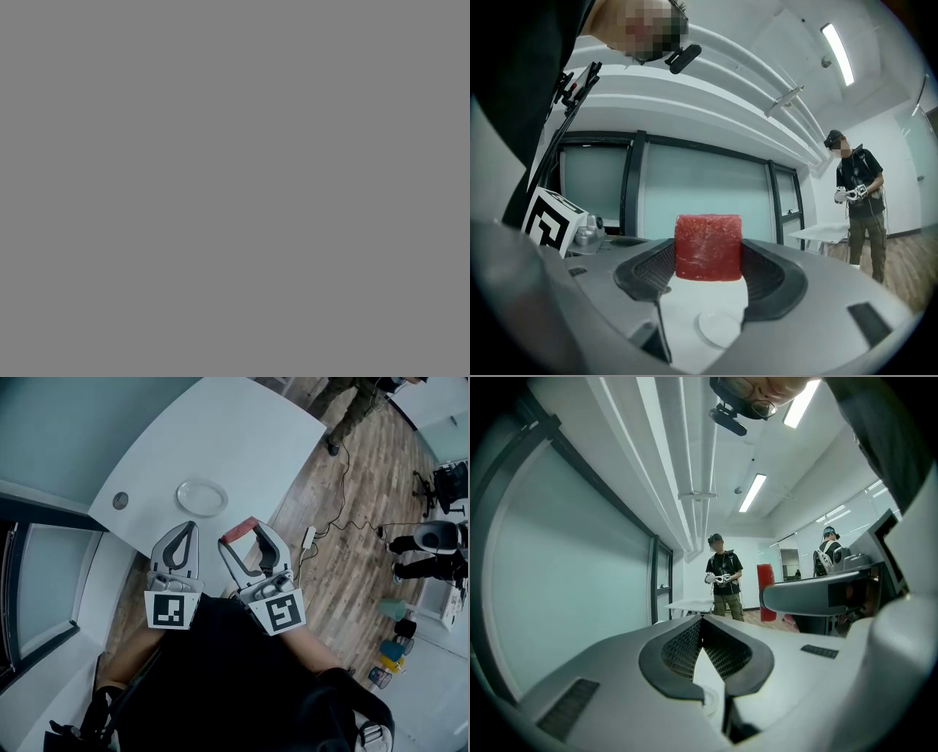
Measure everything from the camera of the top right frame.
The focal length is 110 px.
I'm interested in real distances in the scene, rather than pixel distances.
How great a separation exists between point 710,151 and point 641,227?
0.945 m

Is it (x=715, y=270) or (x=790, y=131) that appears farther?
(x=790, y=131)

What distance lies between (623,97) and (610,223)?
971mm

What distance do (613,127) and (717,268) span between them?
1.120 metres

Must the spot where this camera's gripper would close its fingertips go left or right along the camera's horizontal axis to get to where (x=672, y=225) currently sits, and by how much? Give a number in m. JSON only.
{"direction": "left", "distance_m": 0.268}

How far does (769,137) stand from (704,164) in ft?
2.866

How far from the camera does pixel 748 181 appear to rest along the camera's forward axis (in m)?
1.313

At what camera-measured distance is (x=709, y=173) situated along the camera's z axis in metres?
1.104

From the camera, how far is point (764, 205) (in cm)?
136.4

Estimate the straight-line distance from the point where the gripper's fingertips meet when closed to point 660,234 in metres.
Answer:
0.861

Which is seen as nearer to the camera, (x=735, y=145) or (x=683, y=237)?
(x=683, y=237)

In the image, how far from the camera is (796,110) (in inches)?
32.42

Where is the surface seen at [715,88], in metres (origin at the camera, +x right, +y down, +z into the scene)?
(0.089, -0.831, 0.750)

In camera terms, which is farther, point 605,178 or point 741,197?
point 741,197

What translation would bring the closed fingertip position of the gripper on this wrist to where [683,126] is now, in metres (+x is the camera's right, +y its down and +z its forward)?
(-0.171, -0.538, 0.705)

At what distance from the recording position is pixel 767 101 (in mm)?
759

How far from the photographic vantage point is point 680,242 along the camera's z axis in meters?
0.093

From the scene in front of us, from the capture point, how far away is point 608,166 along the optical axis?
2.480 feet

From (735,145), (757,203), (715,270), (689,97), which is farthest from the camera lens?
(757,203)

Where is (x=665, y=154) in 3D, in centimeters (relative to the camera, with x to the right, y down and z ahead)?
(-35.8, -30.0, 95.9)

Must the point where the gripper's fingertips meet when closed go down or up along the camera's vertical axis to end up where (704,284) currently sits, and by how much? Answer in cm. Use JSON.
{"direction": "down", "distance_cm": 41.1}

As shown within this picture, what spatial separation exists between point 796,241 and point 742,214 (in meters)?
1.476

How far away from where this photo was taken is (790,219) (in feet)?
5.146

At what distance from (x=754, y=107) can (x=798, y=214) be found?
1.927m

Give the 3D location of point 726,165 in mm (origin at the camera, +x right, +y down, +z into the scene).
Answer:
(231, -235, 1209)

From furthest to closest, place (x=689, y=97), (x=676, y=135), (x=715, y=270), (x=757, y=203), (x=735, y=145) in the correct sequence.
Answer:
1. (x=757, y=203)
2. (x=735, y=145)
3. (x=676, y=135)
4. (x=689, y=97)
5. (x=715, y=270)

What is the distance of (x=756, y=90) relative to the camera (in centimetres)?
66.8
